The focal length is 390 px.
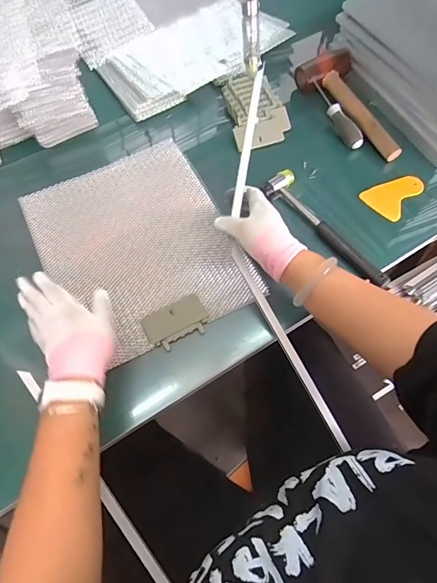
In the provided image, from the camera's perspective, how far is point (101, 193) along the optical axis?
63.8cm

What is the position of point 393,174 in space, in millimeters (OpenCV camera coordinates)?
(340, -227, 754)

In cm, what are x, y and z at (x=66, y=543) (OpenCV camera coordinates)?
(-13.4, 22.1, 34.2)

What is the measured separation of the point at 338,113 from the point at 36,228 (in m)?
0.54

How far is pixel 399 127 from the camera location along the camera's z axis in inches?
27.36

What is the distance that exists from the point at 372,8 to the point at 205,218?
0.45 meters

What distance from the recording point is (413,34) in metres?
0.59

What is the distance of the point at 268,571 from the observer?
0.879ft

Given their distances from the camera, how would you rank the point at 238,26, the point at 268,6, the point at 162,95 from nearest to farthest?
the point at 162,95 → the point at 238,26 → the point at 268,6

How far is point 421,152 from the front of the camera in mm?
675

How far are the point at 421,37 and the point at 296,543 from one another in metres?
0.68

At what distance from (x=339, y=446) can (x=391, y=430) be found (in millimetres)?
182

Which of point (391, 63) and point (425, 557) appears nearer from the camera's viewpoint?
point (425, 557)

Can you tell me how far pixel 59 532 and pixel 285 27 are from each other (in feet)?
2.86

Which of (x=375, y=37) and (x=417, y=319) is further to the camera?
(x=375, y=37)

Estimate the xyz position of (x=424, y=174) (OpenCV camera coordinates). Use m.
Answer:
(0.365, -0.207, 0.687)

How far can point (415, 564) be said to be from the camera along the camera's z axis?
9.22 inches

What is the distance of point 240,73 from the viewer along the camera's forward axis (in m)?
0.72

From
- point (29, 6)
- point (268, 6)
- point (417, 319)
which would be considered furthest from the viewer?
point (268, 6)

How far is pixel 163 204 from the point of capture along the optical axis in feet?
2.06

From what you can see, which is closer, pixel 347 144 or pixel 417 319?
pixel 417 319

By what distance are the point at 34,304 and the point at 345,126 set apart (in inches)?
22.55

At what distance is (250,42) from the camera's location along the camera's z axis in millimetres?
281
